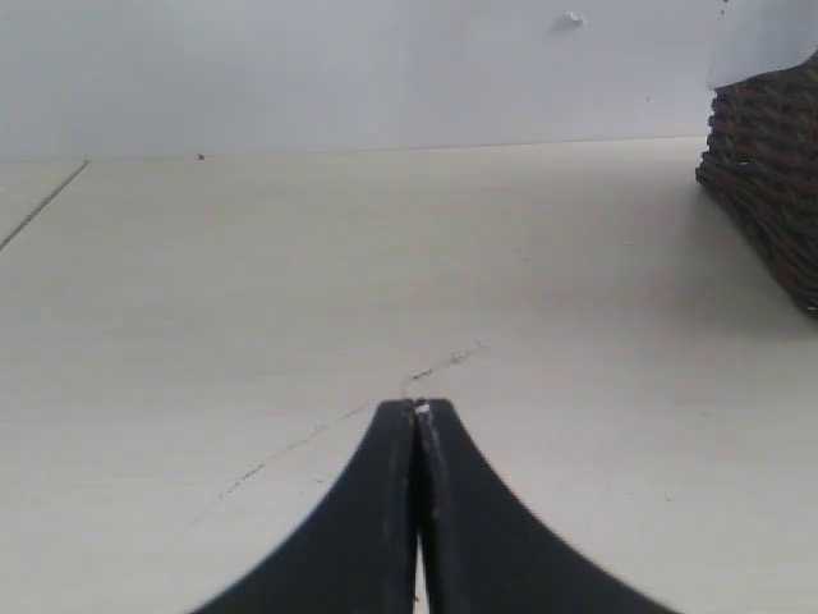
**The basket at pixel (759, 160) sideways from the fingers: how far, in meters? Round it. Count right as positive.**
+0.24

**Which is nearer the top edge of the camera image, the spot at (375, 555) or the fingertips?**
the fingertips

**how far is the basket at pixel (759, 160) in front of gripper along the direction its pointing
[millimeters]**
342

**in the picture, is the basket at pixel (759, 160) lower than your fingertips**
no

